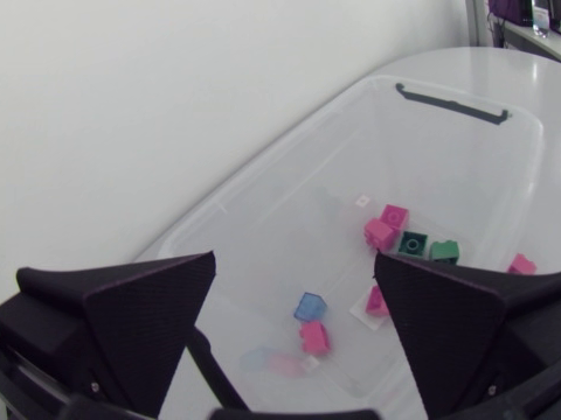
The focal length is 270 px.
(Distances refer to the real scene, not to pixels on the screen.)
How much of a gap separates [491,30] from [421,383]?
1.640 meters

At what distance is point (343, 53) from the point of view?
0.567 meters

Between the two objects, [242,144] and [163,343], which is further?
[242,144]

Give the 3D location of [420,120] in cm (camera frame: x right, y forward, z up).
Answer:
(14.5, 23.7, 9.1)

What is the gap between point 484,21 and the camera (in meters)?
0.485

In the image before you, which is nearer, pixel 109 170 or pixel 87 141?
pixel 87 141

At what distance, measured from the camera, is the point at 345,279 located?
0.306m

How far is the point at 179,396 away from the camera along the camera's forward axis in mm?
271

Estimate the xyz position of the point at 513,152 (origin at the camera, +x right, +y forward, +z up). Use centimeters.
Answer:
(20.9, 16.6, 4.8)

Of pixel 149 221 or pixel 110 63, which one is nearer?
pixel 110 63

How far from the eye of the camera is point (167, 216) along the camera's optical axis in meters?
0.503

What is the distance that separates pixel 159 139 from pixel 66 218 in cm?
23.7

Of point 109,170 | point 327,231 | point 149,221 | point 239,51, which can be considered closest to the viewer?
point 327,231

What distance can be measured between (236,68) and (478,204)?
0.457 metres

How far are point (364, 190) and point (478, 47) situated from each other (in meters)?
0.769

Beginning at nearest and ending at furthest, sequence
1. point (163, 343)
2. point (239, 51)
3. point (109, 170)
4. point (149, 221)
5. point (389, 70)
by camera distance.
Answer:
1. point (163, 343)
2. point (109, 170)
3. point (239, 51)
4. point (149, 221)
5. point (389, 70)

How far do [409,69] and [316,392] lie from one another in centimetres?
73.8

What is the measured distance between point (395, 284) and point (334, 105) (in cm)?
19.8

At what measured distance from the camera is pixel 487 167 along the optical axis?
20.4cm

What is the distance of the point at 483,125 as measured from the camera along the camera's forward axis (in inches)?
7.06

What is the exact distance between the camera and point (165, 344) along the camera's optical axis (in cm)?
6.8

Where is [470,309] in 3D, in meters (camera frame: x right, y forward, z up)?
(0.043, 0.047, -0.024)

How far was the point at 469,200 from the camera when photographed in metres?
0.252
